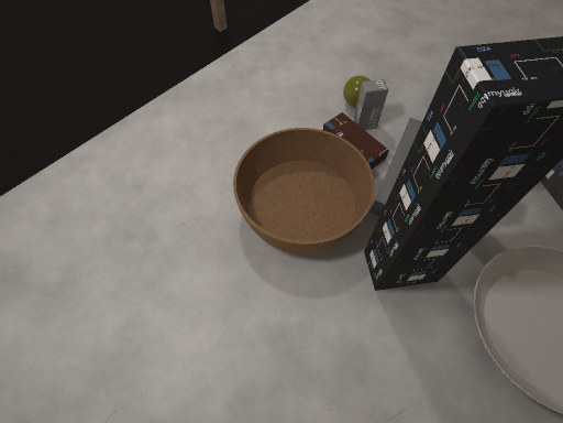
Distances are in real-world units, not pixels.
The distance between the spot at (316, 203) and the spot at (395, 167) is 9.5 centimetres.
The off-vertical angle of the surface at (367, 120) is 0°.
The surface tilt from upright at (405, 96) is 90°.
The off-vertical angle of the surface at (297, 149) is 15°.
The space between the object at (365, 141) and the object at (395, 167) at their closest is 0.7 centimetres.
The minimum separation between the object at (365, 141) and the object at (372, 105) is 0.5 centimetres.
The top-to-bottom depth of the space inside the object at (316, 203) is 4.2 centimetres.
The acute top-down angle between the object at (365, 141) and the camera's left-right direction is 51°.
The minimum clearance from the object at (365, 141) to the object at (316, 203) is 2.0 centimetres.
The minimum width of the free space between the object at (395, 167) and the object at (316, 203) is 0.7 centimetres.
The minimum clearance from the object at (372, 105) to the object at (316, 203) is 5.8 centimetres.
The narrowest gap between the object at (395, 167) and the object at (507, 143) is 3.6 centimetres.
